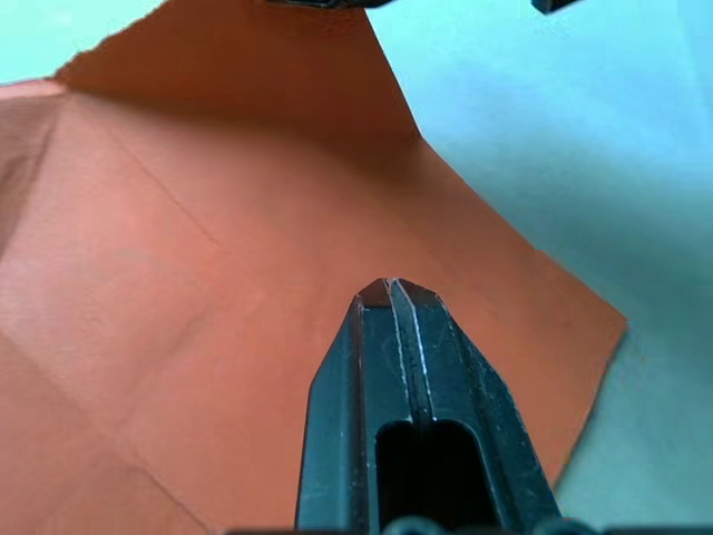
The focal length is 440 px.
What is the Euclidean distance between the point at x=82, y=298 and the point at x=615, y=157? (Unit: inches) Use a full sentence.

The distance separating the point at x=82, y=298 and the point at x=615, y=157 is roughly 7.1 inches.

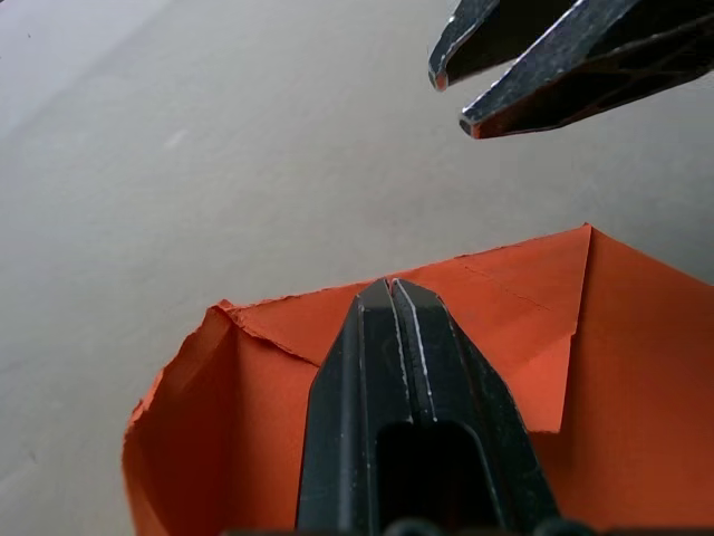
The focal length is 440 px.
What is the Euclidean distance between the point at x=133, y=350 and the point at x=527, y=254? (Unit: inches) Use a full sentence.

The distance separating the point at x=133, y=350 and the point at x=527, y=254 is roughly 3.9 inches.

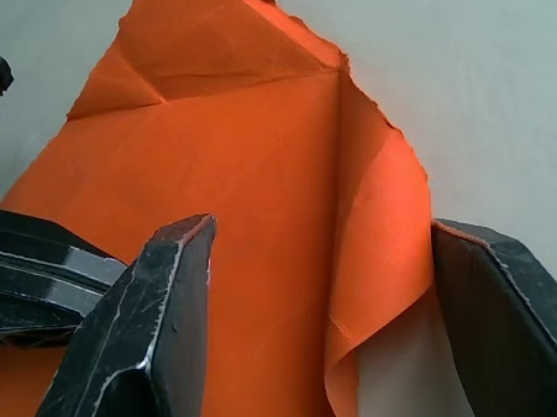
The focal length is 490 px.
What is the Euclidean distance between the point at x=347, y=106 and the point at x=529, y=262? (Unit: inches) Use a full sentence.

The distance separating the point at x=347, y=106 and the point at x=529, y=262 is roughly 2.8 inches.

